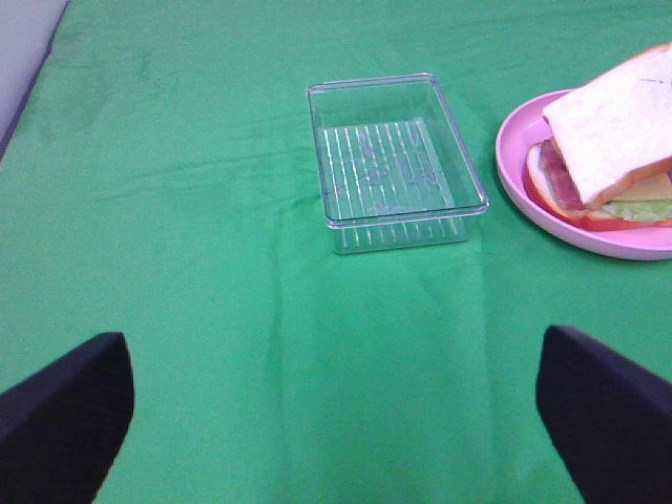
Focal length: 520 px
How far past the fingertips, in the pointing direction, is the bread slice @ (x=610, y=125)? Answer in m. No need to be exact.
The fingertips would come level with the bread slice @ (x=610, y=125) after a forward move of 0.33 m.
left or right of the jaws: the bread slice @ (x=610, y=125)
To reach the bread slice @ (x=610, y=125), the hand has to go right.
